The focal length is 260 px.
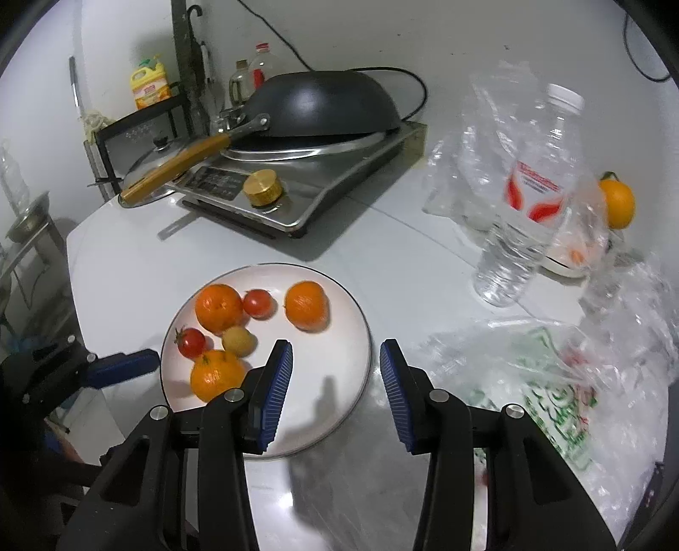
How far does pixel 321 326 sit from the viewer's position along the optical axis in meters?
0.221

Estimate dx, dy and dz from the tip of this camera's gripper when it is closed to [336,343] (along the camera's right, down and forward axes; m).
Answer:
(-0.001, 0.020, 0.087)

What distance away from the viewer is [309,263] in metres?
0.298

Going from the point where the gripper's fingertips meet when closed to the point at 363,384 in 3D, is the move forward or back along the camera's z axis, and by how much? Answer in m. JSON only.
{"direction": "forward", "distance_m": 0.040}

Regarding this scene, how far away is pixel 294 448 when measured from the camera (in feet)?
0.456

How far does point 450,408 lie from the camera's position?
6.9 cm

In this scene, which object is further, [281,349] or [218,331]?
[218,331]

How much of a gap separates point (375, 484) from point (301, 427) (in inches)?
2.76

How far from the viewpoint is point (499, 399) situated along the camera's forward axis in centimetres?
17.6

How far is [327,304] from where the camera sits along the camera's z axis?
23.2cm

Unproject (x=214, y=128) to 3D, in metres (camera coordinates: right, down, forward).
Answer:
(-0.475, -0.579, 0.823)

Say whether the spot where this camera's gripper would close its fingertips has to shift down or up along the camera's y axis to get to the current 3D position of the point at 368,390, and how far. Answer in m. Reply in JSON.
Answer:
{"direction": "down", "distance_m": 0.055}

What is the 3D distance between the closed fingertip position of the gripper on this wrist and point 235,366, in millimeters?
91

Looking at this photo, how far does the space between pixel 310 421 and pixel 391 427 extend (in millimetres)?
61

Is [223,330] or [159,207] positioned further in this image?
[159,207]

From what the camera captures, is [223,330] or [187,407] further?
[223,330]

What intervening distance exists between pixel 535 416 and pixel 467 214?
274 millimetres

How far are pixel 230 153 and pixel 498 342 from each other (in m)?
0.413

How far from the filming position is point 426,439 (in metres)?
0.063

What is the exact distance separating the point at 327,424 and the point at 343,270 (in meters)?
0.172

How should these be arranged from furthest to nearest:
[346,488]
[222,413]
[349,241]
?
[349,241] → [346,488] → [222,413]

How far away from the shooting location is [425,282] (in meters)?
0.275

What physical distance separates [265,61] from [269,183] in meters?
0.506

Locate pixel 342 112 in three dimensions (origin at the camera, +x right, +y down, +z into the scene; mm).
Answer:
(10, -248, 338)

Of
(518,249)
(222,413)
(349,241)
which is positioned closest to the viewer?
(222,413)

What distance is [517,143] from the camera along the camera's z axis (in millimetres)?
186

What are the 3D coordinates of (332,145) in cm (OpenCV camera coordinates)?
(-0.5, -17.9, 32.4)
